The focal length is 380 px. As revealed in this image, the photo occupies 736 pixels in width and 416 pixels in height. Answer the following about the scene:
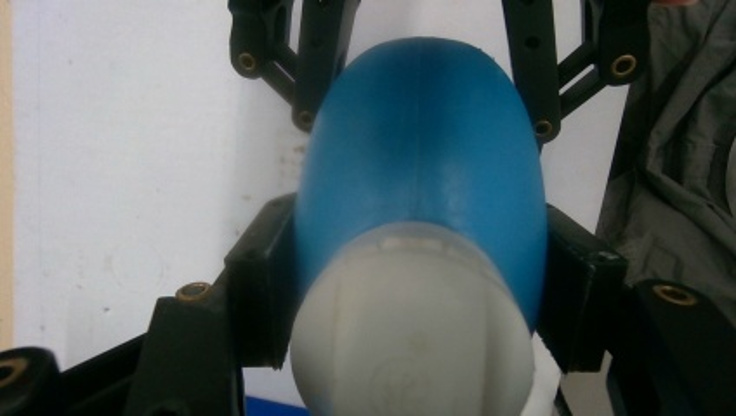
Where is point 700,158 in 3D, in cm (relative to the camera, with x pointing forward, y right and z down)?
(37.8, 33.6, -5.1)

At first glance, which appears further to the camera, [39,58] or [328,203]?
[39,58]

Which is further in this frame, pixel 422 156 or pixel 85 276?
pixel 85 276

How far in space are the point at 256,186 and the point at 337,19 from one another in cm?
24.3

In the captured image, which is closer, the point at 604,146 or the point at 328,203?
the point at 328,203

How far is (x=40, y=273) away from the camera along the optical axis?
0.34m

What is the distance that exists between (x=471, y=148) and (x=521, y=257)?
2.4 centimetres

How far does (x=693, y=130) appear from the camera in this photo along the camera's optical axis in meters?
0.38

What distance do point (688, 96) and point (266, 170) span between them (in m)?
0.43

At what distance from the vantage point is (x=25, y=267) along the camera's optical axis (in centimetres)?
34.6

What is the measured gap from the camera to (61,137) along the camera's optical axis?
325 millimetres

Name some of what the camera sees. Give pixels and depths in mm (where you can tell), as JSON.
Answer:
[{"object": "white cap", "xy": [414, 338]}, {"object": "bottle", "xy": [420, 156], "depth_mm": 65}]

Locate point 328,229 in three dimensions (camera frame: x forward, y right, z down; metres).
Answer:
(0.071, -0.007, 0.004)

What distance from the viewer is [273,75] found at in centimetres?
11.0

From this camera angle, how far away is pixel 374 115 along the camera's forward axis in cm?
7.0

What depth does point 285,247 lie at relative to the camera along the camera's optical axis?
81 millimetres

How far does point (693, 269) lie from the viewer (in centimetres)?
36.6

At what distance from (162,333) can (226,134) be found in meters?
0.28
